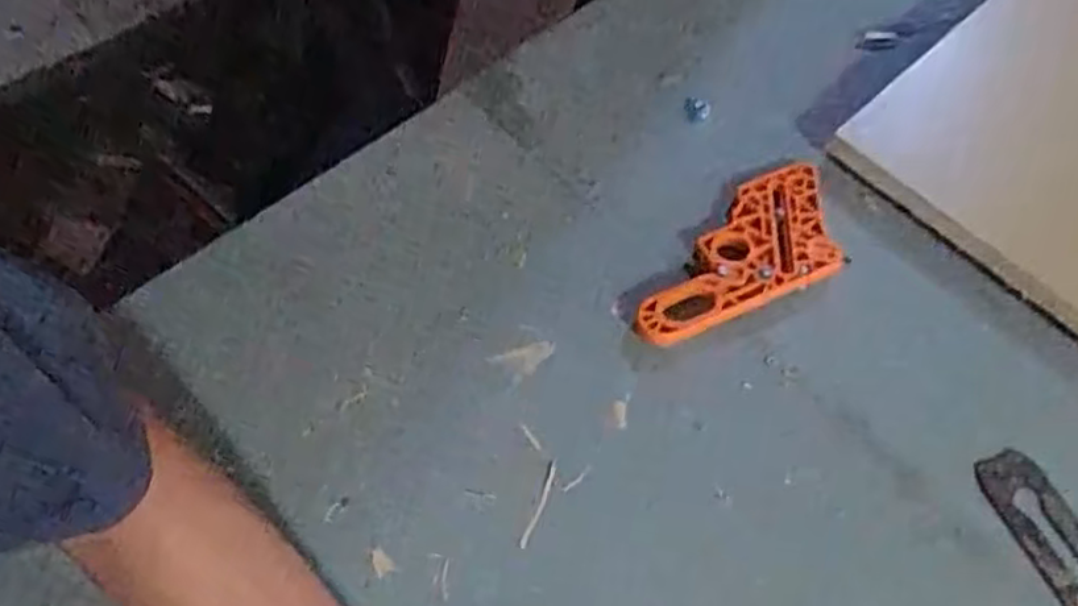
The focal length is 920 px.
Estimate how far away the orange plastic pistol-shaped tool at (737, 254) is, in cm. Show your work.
Edges: (631, 328), (832, 238)
True size parallel to the image plane: about 15.5 cm
Size in pixels = sqrt((832 - 631)^2 + (328 - 238)^2) = 220 px
Distance from the camera = focal length * true size / size in pixels = 920 * 15.5 / 220 = 64.8 cm
